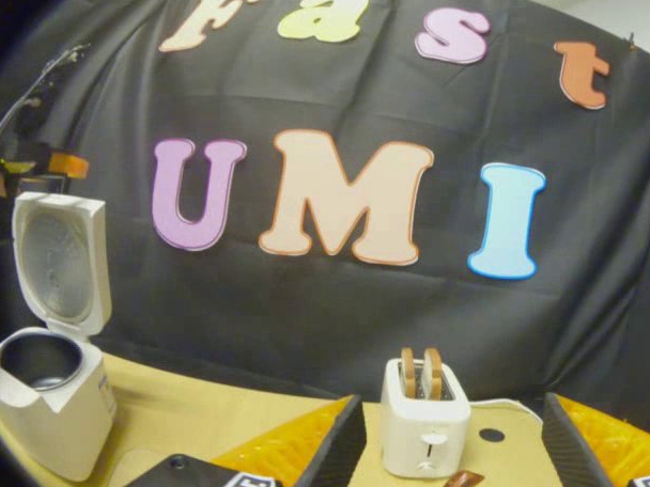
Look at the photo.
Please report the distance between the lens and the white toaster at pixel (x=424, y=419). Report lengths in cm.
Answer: 39.3
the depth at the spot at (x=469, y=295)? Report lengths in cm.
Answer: 71.5
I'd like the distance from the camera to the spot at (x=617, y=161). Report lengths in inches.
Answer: 26.0
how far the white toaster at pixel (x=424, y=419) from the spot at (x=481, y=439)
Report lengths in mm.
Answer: 239
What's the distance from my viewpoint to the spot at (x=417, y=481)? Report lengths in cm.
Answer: 41.0
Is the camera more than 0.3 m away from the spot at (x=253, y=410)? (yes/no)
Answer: yes
